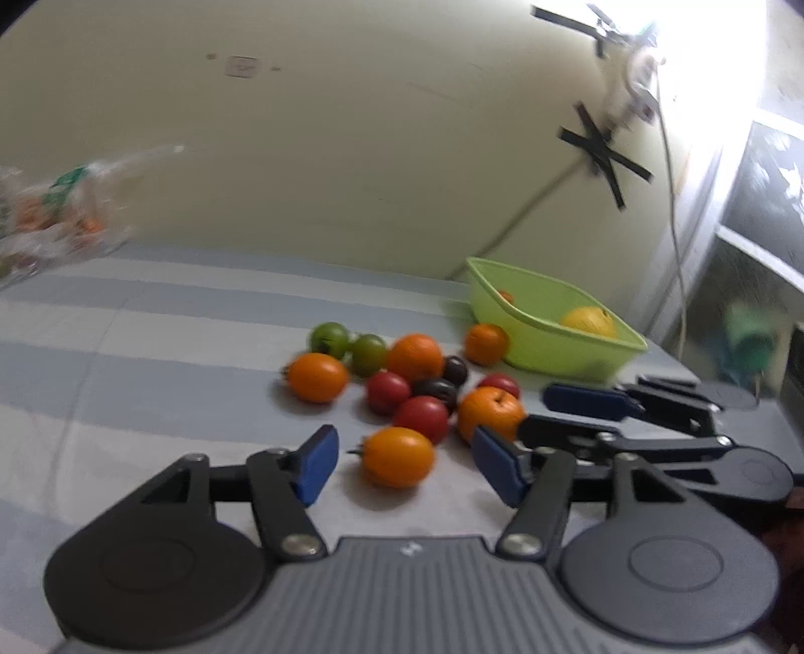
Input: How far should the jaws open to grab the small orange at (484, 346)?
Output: To fit around the small orange at (484, 346), the fingers should spread 37 mm.
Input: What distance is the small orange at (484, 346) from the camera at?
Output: The small orange at (484, 346) appears at a camera distance of 299 mm.
